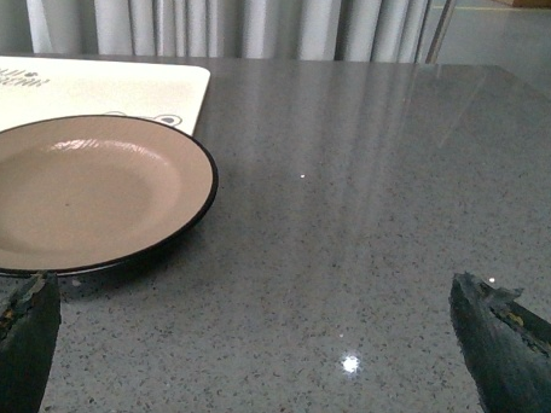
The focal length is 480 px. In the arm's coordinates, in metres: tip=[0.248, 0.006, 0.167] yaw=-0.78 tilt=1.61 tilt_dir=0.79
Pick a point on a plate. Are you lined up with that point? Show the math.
Plate: pixel (67, 196)
Where the gripper would land if lowered straight down: below the image
Error right in the image ≈ -0.127 m
Error up in the image ≈ 0.271 m
Image right, in the arm's axes = (cos(yaw), sin(yaw)) = (cos(-0.78), sin(-0.78)) = (0.711, -0.703)
Image up, in the arm's axes = (-sin(yaw), cos(yaw)) = (0.703, 0.711)
Move = error right * image right + error up * image up = -0.127 * (0.711, -0.703) + 0.271 * (0.703, 0.711) = (0.100, 0.282) m
Target = tip + move = (0.248, 0.006) + (0.100, 0.282) = (0.348, 0.288) m
Length of the move = sqrt(0.100^2 + 0.282^2) = 0.299 m
Lined up (within 0.02 m)? 0.299 >= 0.02, so no
